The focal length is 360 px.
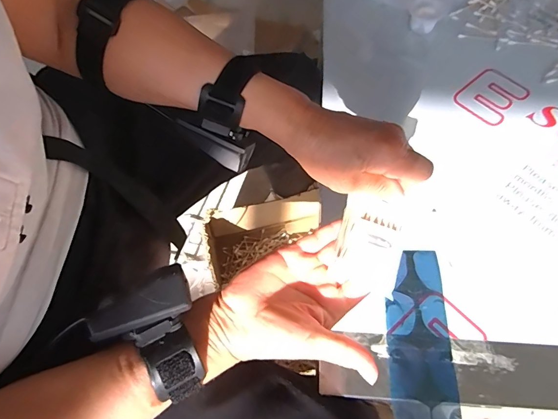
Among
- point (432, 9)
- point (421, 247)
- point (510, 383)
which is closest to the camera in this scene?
point (510, 383)

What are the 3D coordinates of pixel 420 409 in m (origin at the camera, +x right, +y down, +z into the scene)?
(0.127, 0.179, 0.321)

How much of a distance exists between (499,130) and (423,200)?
0.154 metres

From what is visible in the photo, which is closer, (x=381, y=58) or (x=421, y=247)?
(x=421, y=247)

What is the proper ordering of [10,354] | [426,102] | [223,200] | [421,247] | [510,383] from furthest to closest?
[223,200] → [426,102] → [421,247] → [510,383] → [10,354]

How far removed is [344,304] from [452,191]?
21.7cm

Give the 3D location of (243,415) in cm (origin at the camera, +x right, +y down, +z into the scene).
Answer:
(-2.9, 16.7, 29.2)

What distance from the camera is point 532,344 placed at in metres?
0.342

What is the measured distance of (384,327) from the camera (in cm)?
35.4

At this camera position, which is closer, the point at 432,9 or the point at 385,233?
the point at 385,233

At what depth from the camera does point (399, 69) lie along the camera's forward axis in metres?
0.518

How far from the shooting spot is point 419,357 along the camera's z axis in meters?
0.339

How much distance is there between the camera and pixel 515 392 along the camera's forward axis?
323mm

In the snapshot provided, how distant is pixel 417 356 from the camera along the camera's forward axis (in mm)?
340

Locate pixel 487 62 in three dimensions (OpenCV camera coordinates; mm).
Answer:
(298, -210, 520)

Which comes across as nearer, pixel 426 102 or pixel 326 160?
pixel 326 160

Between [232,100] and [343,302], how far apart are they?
18.5 centimetres

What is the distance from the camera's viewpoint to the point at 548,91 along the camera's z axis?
0.491 m

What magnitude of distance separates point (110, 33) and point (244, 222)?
573 millimetres

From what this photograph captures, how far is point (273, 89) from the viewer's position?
28.4 cm

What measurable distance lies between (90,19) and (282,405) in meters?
0.334

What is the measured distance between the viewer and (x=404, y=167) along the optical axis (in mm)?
275

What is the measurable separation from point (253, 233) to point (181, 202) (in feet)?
1.506
